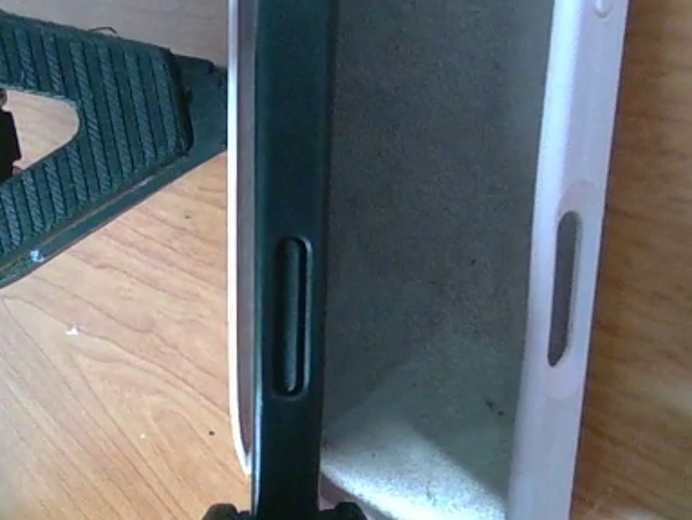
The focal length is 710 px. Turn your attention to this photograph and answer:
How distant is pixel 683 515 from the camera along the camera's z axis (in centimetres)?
9.6

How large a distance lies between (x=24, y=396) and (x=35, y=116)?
0.370 ft

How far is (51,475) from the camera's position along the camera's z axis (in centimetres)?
25.8

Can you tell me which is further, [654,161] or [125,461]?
[125,461]

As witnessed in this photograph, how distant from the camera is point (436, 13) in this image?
10.9 centimetres

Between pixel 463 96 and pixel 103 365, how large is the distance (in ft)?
0.50

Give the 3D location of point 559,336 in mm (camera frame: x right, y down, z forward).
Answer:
(27, 10, 94)

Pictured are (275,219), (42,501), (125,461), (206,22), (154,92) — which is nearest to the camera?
(275,219)

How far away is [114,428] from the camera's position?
21.5 cm

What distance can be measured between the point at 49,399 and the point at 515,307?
204 millimetres

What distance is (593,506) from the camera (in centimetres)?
10.4

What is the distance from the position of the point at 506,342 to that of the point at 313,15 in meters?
0.06

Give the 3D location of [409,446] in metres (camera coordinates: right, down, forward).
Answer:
(0.010, 0.031, 0.119)

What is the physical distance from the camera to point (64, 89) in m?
0.10

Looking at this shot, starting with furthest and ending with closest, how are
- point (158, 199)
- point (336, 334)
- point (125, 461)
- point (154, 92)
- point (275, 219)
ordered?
point (125, 461) > point (158, 199) > point (336, 334) > point (154, 92) > point (275, 219)

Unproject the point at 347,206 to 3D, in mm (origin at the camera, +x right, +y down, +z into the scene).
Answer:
(0, -9, 125)

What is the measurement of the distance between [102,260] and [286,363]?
0.481 ft

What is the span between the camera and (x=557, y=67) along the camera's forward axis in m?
0.09

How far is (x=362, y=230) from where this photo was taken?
123 mm

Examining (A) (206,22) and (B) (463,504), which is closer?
(B) (463,504)

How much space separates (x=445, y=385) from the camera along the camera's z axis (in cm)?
11.3

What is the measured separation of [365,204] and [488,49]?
0.03 meters

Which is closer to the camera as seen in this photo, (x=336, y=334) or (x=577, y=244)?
(x=577, y=244)
